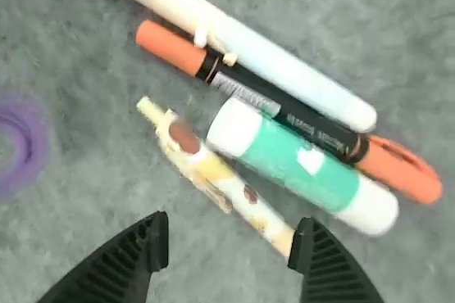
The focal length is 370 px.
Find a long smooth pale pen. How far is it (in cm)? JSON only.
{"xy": [242, 46], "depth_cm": 13.9}
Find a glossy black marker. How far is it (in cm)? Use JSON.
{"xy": [283, 115], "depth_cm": 14.8}
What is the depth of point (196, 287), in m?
0.172
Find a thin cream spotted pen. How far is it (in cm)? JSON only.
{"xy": [213, 174], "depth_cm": 14.8}
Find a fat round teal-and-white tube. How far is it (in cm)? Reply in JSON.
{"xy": [299, 165], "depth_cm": 14.1}
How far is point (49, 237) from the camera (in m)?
0.160
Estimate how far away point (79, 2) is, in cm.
13.8
